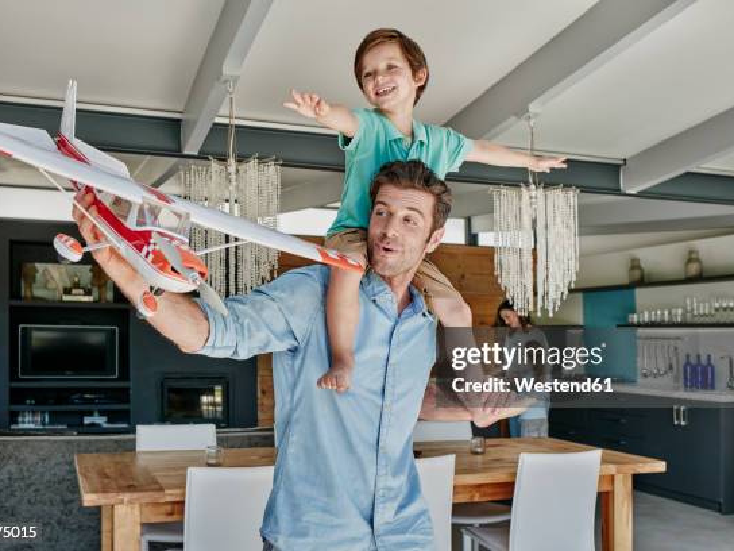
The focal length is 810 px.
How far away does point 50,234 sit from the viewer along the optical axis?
290 inches

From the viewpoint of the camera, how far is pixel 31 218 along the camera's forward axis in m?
7.40

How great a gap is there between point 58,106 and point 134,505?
2743mm

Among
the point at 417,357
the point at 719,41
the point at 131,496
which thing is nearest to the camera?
the point at 417,357

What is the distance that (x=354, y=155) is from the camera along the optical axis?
66.1 inches

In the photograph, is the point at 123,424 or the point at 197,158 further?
the point at 123,424

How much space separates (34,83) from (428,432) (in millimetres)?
2943

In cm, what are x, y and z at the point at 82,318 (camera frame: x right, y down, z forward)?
(-267, 40, 763)

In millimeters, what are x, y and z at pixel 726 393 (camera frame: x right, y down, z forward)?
(3014, 990, 6852)

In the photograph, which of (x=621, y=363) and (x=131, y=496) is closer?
(x=131, y=496)

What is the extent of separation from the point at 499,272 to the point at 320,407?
4.76m

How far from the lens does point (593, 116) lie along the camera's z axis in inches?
205

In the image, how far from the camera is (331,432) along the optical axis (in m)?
1.35

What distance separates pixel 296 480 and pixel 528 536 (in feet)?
7.93

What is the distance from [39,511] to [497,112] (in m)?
3.38

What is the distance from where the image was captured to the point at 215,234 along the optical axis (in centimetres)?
542

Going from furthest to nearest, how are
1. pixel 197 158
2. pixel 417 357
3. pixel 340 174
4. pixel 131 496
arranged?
1. pixel 340 174
2. pixel 197 158
3. pixel 131 496
4. pixel 417 357

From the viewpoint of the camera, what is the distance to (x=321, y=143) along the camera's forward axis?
547cm

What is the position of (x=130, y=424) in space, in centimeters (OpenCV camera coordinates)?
(-214, 134, 734)

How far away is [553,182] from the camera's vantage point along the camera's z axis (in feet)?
20.0

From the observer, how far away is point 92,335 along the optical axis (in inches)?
293

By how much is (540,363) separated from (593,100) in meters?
3.39

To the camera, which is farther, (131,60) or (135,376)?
(135,376)
